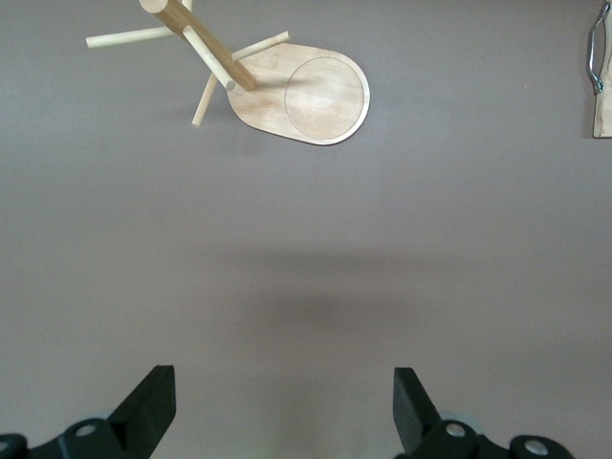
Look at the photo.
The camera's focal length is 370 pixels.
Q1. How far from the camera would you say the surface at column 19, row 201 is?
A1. Approximately 640mm

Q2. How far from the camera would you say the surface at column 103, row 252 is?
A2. Approximately 641mm

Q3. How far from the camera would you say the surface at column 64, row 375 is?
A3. Approximately 693mm

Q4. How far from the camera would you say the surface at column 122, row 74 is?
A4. Approximately 585mm

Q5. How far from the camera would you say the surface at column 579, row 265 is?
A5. Approximately 561mm

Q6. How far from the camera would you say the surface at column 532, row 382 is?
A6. Approximately 600mm

